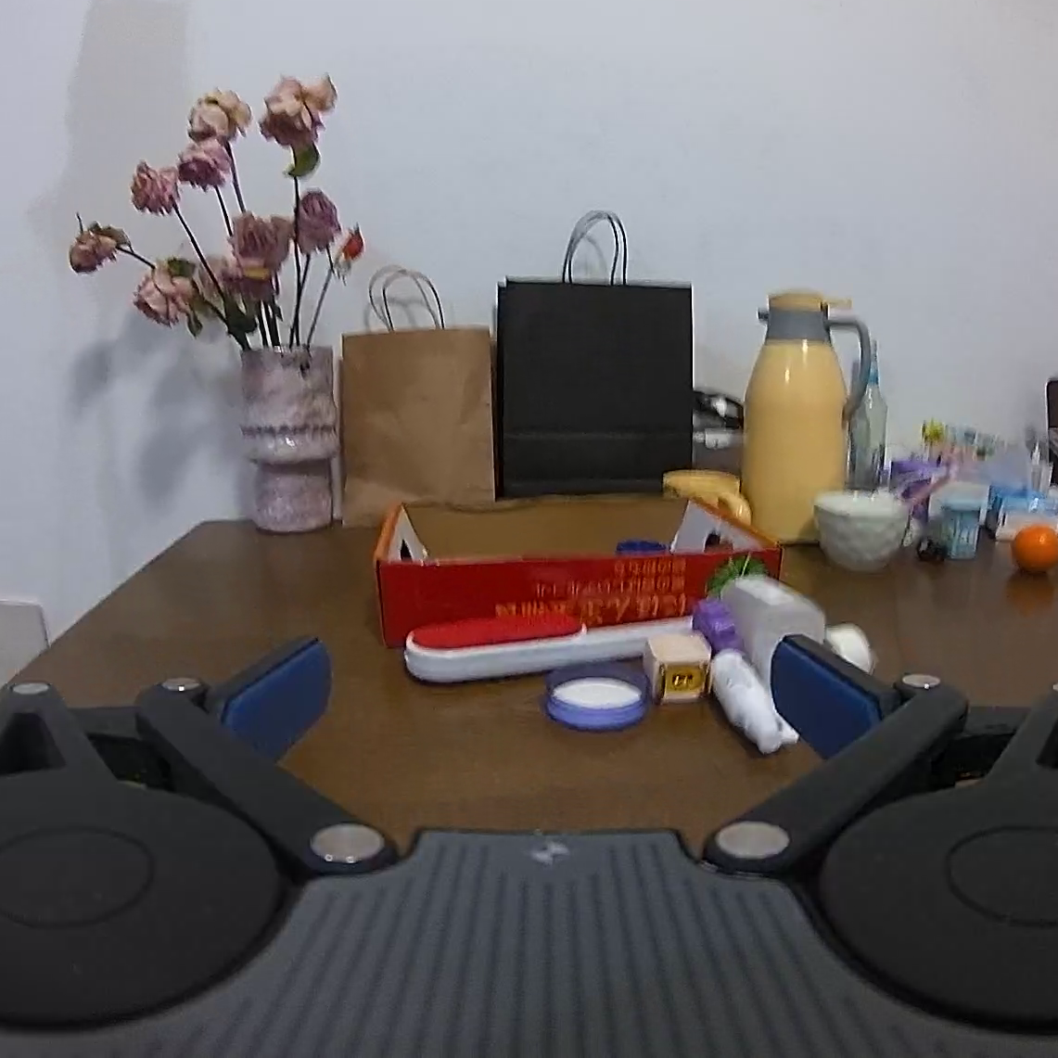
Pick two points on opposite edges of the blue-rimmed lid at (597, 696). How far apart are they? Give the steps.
True size ≈ 6.4 cm
Edge pixels: (546, 696), (647, 696)
Size in the image = 647 − 546 = 101 px
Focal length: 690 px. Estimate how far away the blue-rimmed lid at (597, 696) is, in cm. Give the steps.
Distance from the camera = focal length × true size ÷ size in the image = 690 × 6.4 ÷ 101 = 43.7 cm
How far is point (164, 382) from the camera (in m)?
0.899
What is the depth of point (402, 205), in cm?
91.6
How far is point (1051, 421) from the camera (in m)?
1.051
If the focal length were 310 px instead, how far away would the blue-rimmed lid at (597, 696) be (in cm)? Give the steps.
Distance from the camera = focal length × true size ÷ size in the image = 310 × 6.4 ÷ 101 = 19.6 cm
